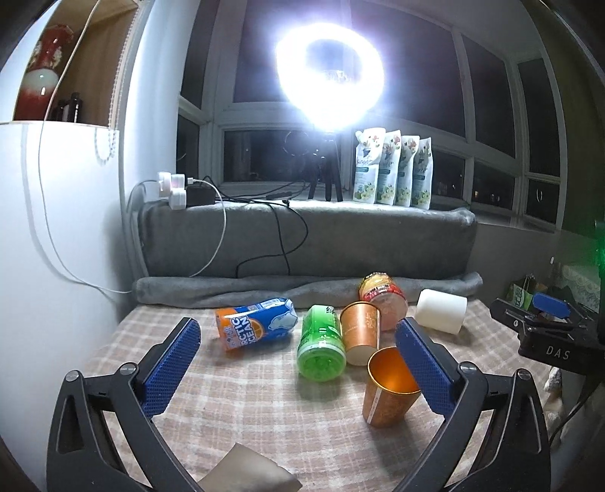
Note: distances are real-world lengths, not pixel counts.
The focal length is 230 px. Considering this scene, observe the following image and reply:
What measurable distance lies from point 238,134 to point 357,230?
960 mm

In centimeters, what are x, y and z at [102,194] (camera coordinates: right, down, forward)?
(-40.8, -11.8, 34.6)

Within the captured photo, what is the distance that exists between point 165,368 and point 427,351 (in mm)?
101

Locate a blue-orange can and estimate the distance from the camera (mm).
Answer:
(255, 327), 329 mm

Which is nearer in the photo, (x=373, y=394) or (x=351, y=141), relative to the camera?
(x=373, y=394)

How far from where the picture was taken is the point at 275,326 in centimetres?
34.2

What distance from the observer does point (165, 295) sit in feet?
1.378

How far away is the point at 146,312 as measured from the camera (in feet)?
1.310

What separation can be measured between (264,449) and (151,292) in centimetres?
38.1

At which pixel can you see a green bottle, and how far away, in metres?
(321,343), 0.274 metres

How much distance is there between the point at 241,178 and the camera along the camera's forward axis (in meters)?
1.189

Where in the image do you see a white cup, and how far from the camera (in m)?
(441, 314), 0.349 m

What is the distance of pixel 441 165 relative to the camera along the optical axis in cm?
120.2

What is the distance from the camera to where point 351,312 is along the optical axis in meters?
0.349

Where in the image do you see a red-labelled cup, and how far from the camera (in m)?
(382, 299), 0.368 m

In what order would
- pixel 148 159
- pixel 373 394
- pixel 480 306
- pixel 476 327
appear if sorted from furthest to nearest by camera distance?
pixel 148 159, pixel 480 306, pixel 476 327, pixel 373 394

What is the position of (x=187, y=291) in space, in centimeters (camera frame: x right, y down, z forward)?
(-22.3, 8.1, 42.8)

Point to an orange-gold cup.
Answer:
(390,390)

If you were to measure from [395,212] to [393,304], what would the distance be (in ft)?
0.683

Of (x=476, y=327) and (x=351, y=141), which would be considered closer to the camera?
(x=476, y=327)

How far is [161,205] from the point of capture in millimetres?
435

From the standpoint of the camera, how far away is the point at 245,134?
1.101 meters
